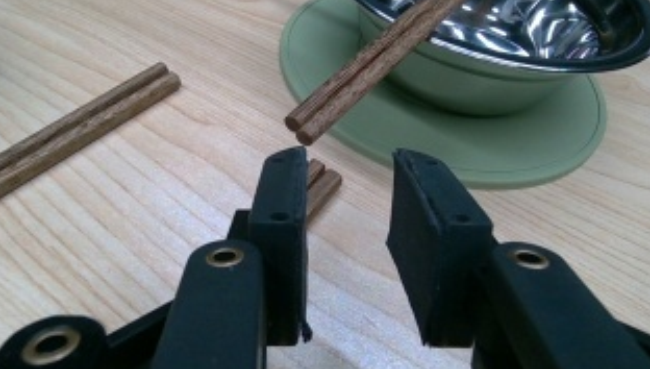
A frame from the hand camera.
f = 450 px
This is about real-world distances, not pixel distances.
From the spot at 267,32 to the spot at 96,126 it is 10.3 cm.
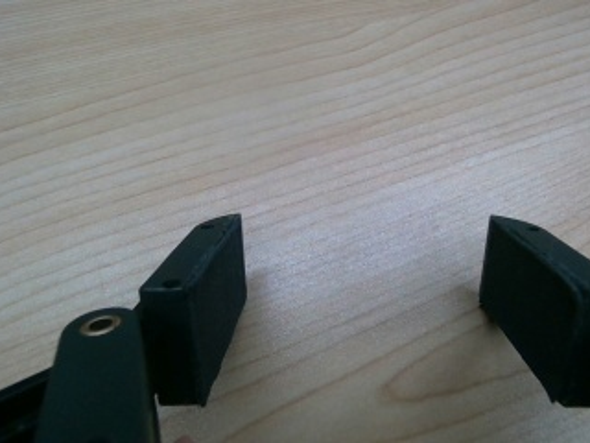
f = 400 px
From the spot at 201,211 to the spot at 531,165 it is 10.5 cm.
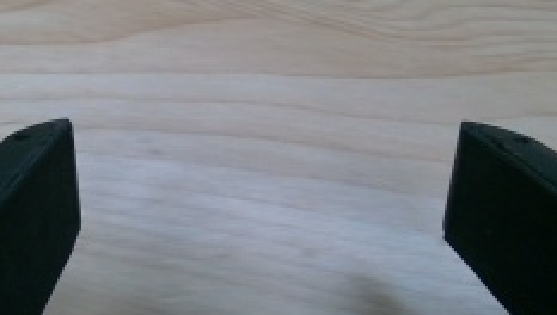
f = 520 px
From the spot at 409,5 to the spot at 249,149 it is 7.5 cm.
